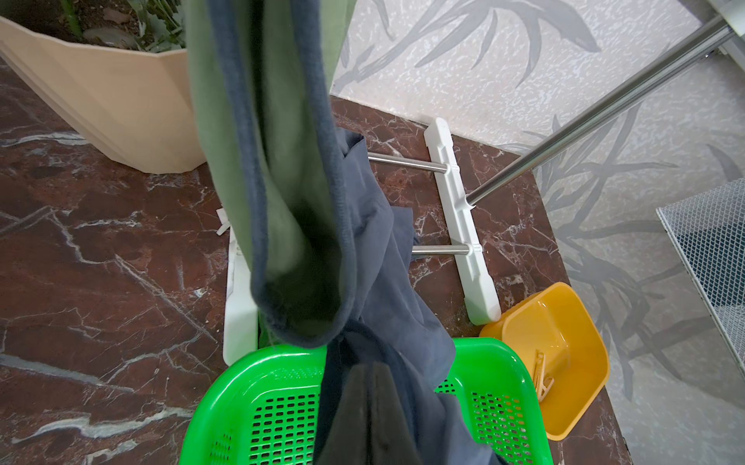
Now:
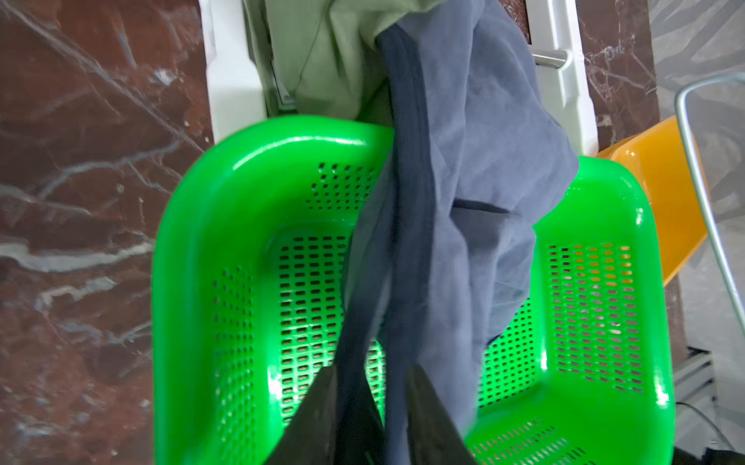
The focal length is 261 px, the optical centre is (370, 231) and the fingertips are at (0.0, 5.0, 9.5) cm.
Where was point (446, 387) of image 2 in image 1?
out of view
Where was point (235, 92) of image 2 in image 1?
[240, 315]
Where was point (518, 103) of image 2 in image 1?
[404, 321]
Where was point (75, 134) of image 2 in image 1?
[138, 336]
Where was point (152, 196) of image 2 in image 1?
[175, 375]
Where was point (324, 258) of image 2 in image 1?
[287, 415]
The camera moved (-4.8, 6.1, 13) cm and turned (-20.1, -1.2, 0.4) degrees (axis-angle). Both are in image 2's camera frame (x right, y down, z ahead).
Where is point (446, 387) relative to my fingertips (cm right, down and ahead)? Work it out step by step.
Match in image 1: out of view, so can't triangulate
Depth by eye ~ 10.8 cm
Right of the camera ~ 3.1 cm
Down from the camera ~ 6.1 cm
From the fingertips = (right, down, depth) - fingertips = (3.1, 6.1, 10.8) - (0.0, 5.0, 9.5) = (3.1, 1.1, 1.3) cm
Between the fingers? maybe
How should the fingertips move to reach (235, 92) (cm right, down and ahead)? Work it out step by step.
Match in image 1: (240, 315)
Lens distortion: small, but non-square pixels can throw off triangulation
Depth by eye ~ 16.0 cm
Right of the camera ~ -8.3 cm
Down from the camera ~ -8.0 cm
From the fingertips = (right, down, depth) - fingertips = (-8.3, -8.0, 16.0) - (0.0, 5.0, 9.5) = (-8.3, -13.0, 6.5) cm
Between the fingers? no
